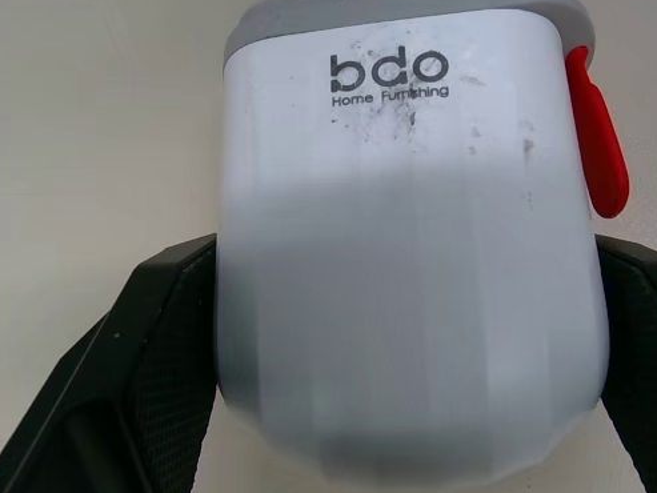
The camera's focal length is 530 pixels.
The camera's distance to the spot at pixel (589, 51) comes out to 9 centimetres.
The spot at pixel (559, 363) sits 7 centimetres from the camera.
The segment joining the spot at pixel (433, 425) and the spot at pixel (589, 51) has a length of 7 centimetres.
From the viewpoint of this photo, the spot at pixel (591, 307) is 7 centimetres away.
